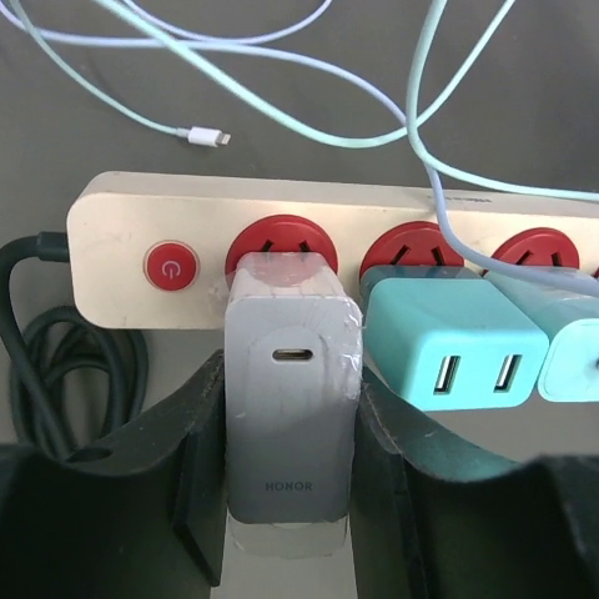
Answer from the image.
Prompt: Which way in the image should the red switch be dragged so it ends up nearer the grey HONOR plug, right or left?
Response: right

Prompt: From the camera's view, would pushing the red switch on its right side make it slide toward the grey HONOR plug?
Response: no

